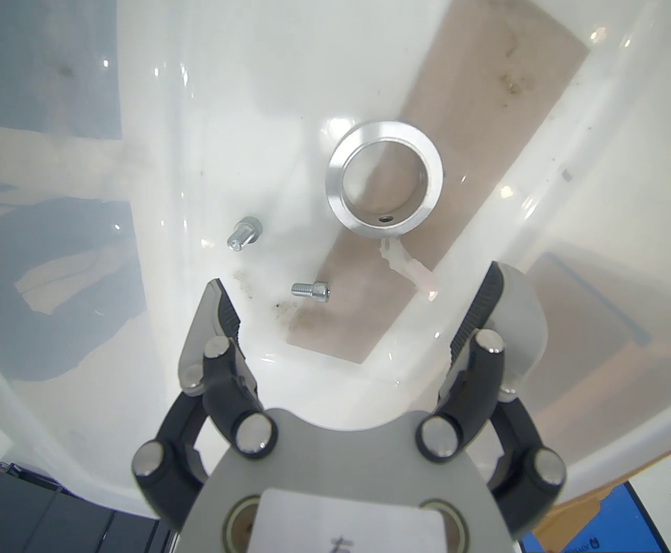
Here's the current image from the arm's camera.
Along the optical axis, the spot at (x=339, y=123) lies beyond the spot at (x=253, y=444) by 5.2 cm.
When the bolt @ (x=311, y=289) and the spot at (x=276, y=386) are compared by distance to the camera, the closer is the bolt @ (x=311, y=289).
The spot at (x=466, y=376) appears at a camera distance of 7.1 cm.
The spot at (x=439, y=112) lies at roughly 10.5 cm from the camera.
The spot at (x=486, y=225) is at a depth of 13.6 cm.
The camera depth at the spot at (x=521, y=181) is 12.3 cm.
